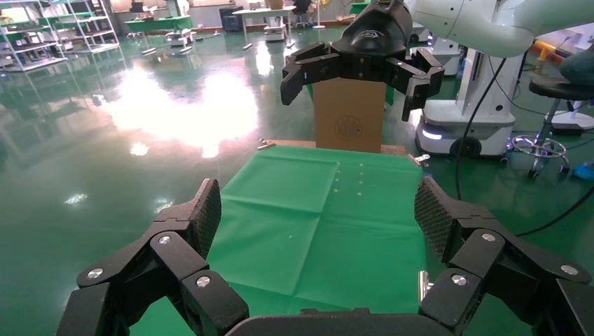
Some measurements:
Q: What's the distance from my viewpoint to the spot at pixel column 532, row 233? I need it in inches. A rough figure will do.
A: Roughly 56 inches.
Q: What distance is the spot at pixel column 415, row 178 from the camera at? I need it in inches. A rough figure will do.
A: Around 35 inches.
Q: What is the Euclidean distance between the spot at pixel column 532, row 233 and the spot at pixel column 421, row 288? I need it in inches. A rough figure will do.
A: Around 48 inches.
